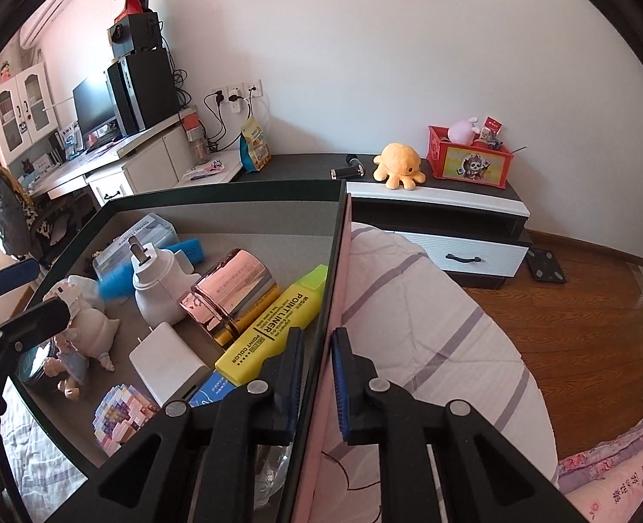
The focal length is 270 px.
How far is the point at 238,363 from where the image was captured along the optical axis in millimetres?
122

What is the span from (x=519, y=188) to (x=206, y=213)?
1431 mm

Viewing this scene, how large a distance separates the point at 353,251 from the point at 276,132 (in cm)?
111.1

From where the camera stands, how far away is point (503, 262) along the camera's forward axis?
0.91m

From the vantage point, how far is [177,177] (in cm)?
103.6

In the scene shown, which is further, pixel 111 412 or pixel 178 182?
pixel 178 182

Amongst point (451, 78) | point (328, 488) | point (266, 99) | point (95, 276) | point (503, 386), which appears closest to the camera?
point (328, 488)

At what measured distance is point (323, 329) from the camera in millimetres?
108

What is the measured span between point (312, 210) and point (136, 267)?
14.3 centimetres

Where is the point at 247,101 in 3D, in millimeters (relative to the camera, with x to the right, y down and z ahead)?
(-329, -730, 1020)

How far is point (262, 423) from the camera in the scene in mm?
62

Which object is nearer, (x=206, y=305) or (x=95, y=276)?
(x=206, y=305)

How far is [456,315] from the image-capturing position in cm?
16.4

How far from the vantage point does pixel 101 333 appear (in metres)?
0.14

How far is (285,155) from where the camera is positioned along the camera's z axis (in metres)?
1.18

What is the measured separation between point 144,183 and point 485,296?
1.49 m

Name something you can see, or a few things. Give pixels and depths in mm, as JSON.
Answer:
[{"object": "dark green tray", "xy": [335, 250], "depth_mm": 146}]

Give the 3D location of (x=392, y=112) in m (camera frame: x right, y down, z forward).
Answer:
(0.302, -0.635, 0.977)
